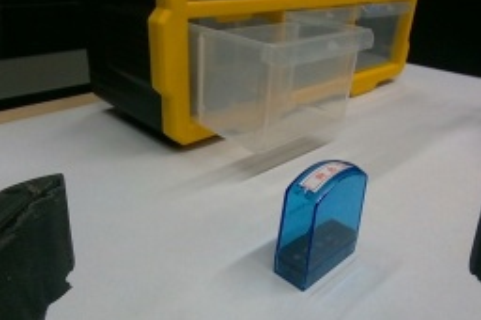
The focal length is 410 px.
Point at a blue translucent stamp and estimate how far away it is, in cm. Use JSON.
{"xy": [325, 192], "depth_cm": 19.4}
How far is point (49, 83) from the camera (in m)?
1.735
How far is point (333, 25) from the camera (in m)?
0.350
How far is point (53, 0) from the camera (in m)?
1.600
